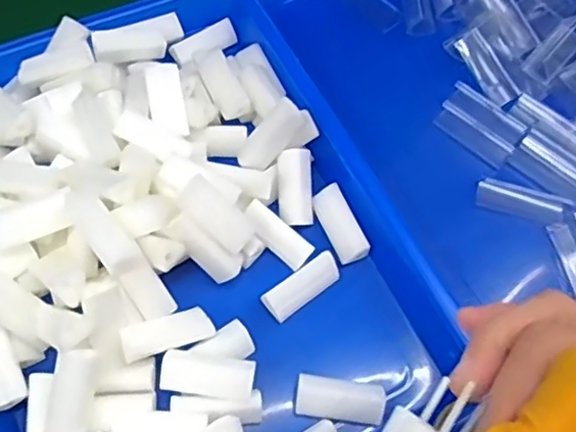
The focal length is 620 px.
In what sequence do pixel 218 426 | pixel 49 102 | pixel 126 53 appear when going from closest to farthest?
pixel 218 426
pixel 49 102
pixel 126 53

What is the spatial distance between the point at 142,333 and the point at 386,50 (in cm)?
25.2

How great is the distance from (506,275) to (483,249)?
20 millimetres

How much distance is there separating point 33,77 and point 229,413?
237 mm

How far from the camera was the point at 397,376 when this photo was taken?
1.136 feet

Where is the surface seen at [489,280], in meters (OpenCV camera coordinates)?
(0.119, 0.038, 0.370)

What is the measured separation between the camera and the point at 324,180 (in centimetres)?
39.1

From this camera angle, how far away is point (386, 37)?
1.442 feet

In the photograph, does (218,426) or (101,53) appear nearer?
(218,426)

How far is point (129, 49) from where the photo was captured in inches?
15.90

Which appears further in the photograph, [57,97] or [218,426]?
[57,97]

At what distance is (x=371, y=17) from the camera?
1.462 ft

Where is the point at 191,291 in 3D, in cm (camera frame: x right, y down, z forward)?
(-5.3, 4.2, 34.5)

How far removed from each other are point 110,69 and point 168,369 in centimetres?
18.9

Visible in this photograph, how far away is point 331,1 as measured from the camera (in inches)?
18.07

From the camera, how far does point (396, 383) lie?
1.128ft

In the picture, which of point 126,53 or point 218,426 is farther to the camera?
point 126,53

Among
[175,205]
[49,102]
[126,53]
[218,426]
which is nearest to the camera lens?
[218,426]

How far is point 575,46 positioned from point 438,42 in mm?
93

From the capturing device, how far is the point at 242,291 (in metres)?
0.35

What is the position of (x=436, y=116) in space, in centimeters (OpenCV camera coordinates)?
(9.8, -6.5, 41.2)

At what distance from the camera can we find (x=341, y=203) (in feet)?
1.22

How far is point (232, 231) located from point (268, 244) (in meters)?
0.03
